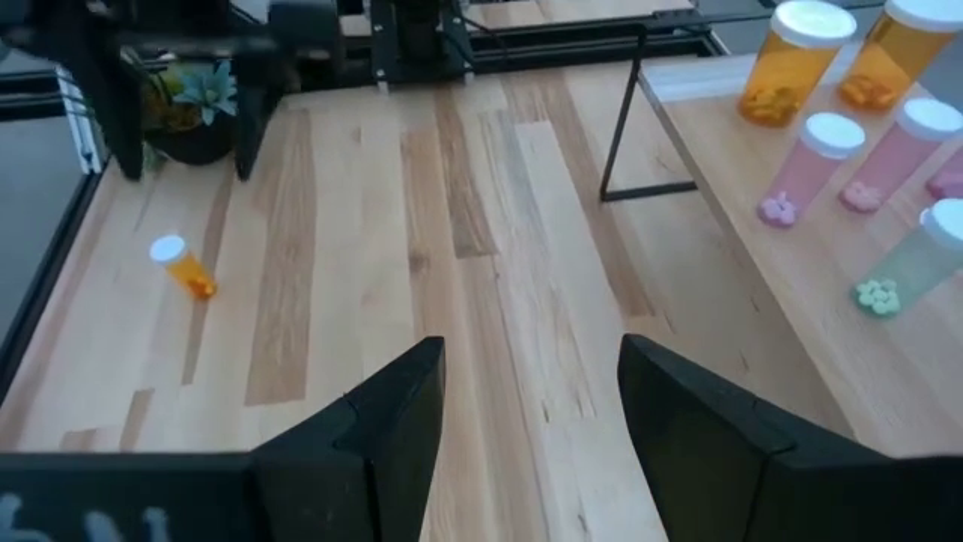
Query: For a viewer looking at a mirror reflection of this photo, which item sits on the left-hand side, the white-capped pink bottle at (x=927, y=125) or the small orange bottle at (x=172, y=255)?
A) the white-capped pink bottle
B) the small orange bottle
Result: A
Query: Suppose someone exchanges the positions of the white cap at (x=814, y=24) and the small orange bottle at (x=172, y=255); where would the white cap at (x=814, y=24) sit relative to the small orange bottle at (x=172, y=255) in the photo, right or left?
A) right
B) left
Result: B
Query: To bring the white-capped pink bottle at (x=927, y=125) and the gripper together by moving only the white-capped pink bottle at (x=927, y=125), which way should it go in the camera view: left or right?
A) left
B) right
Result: A
